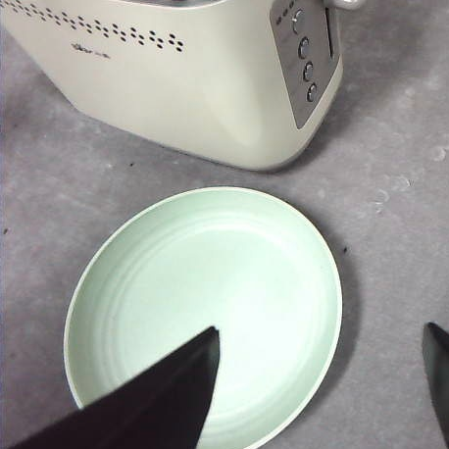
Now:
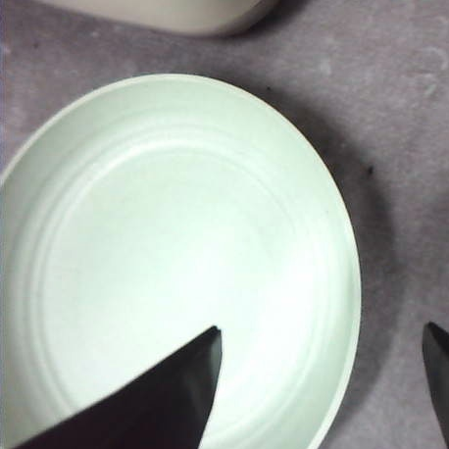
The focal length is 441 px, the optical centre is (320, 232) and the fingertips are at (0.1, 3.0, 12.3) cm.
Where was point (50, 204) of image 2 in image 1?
[134, 259]
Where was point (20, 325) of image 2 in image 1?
[99, 338]
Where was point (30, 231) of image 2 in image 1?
[117, 275]
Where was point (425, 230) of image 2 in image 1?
[376, 283]
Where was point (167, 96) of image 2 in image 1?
[227, 199]
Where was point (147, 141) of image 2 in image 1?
[208, 225]
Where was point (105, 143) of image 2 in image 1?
[180, 224]
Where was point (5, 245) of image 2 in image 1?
[98, 283]
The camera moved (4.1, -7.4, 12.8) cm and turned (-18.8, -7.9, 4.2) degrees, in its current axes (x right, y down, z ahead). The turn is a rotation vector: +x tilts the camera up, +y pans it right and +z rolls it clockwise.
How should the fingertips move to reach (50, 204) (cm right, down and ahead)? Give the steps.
Match in image 1: (134, 259)
Lens distortion: small
Corrected for the turn = (134, 259) rotated by (18.8, 7.9, -4.2) degrees = (195, 125)
Disparity in x = 195 - 50 = 145 px
Pixels from centre = 195 - 320 = -125 px
Depth = (focal length * move right - pixels from centre * move ahead) / disparity = (441 * 4.1 - (-125) * 12.8) / 145 = (1808.1 - (-1600)) / 145 = 3408.1 / 145 = 23.5 cm
Right of the camera = (x - centre x) * depth / focal length = (50 - 320) * 23.5 / 441 = -14.4 cm
Down from the camera = (y - centre y) * depth / focal length = (204 - 232) * 23.5 / 441 = -1.5 cm
Offset = (right, down, depth) - fingertips = (-14.4, -1.5, 23.5) - (0.1, 3.0, 12.3) = (-14.5, -4.5, 11.2) cm
Between the fingers? no
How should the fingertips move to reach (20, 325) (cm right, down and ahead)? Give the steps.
Match in image 1: (99, 338)
Lens distortion: small
Corrected for the turn = (99, 338) rotated by (18.8, 7.9, -4.2) degrees = (178, 202)
Disparity in x = 178 - 20 = 158 px
Pixels from centre = 178 - 320 = -142 px
Depth = (focal length * move right - pixels from centre * move ahead) / disparity = (441 * 4.1 - (-142) * 12.8) / 158 = (1808.1 - (-1817.6)) / 158 = 3625.7 / 158 = 22.9 cm
Right of the camera = (x - centre x) * depth / focal length = (20 - 320) * 22.9 / 441 = -15.6 cm
Down from the camera = (y - centre y) * depth / focal length = (325 - 232) * 22.9 / 441 = 4.8 cm
Offset = (right, down, depth) - fingertips = (-15.6, 4.8, 22.9) - (0.1, 3.0, 12.3) = (-15.7, 1.8, 10.6) cm
Between the fingers? no
